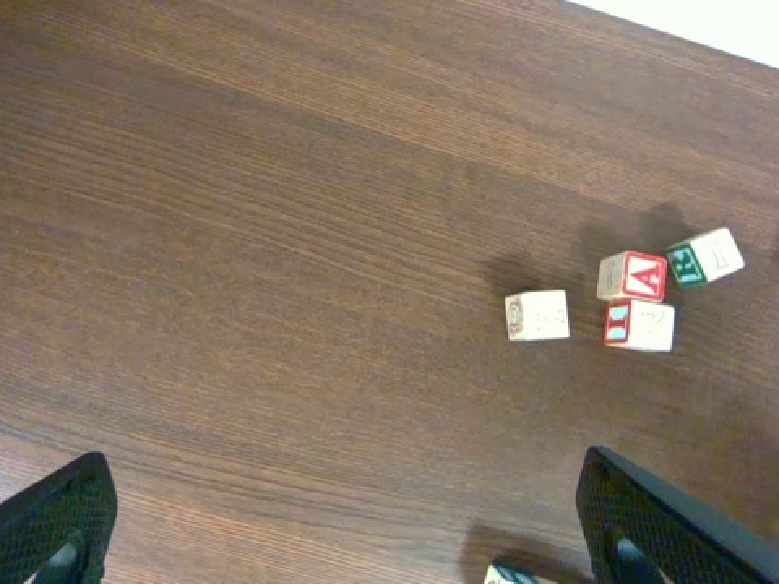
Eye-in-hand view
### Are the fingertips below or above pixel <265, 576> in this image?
above

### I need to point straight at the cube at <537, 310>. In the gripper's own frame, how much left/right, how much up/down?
right 12.2 cm, then down 8.8 cm

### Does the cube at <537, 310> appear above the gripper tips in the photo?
yes

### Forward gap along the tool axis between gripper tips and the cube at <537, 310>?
approx. 23.1 cm

